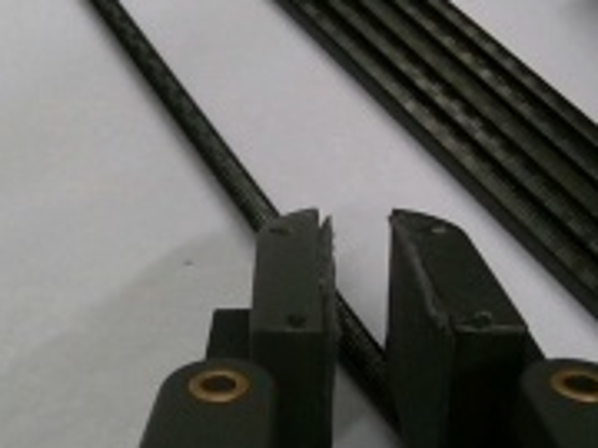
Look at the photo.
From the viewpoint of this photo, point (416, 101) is 13.2 cm away.
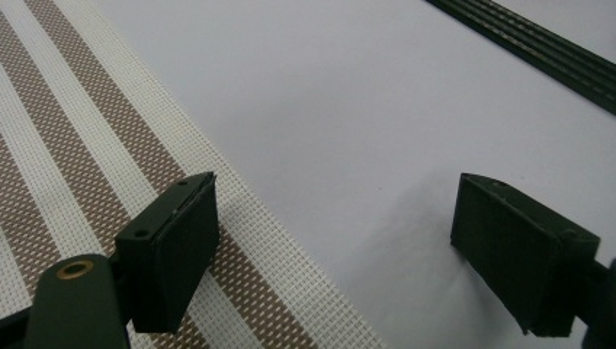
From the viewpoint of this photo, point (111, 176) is 11.3 cm away.
